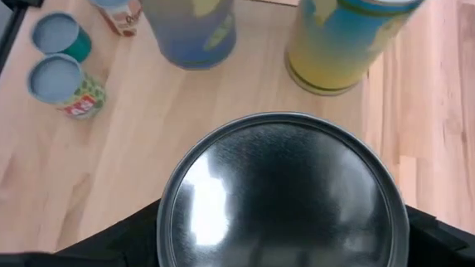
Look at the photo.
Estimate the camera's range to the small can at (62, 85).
31.9 centimeters
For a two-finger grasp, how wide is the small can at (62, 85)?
5.3 centimeters
